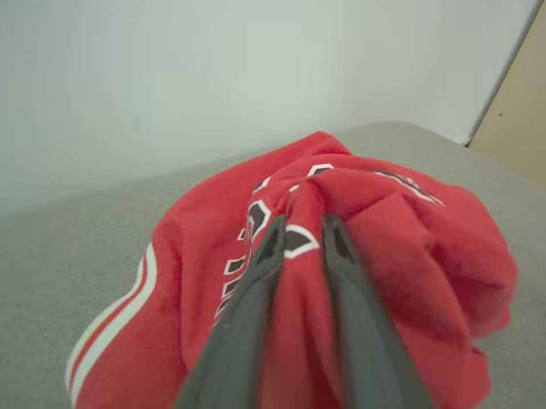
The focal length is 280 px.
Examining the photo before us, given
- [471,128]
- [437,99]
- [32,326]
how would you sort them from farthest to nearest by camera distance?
1. [471,128]
2. [437,99]
3. [32,326]

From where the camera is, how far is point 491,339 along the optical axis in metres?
0.184

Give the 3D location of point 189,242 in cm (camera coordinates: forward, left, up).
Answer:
(17.2, 5.0, -2.3)

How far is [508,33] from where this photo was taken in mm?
855

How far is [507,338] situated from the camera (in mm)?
186

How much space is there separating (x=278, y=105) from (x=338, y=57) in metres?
0.162

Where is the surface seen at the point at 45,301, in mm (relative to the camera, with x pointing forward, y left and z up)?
(176, 139, -60)

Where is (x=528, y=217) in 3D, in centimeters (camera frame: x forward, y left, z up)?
(31.6, -32.6, -1.6)

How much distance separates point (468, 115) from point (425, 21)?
548mm

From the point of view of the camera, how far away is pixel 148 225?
0.236 metres

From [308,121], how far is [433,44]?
42.1 centimetres

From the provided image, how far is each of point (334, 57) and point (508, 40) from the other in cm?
81.8

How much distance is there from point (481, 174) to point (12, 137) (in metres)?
0.642

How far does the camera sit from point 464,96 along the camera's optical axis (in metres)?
0.913

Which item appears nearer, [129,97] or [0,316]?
[0,316]

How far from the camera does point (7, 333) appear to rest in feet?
0.519

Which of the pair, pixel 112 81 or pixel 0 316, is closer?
pixel 0 316

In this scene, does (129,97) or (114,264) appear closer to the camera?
(114,264)

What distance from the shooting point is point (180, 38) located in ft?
1.323

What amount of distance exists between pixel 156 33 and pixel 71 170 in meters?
0.223

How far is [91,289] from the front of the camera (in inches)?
7.31

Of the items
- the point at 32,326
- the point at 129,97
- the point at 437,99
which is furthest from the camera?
the point at 437,99

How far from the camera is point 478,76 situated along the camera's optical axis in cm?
89.1
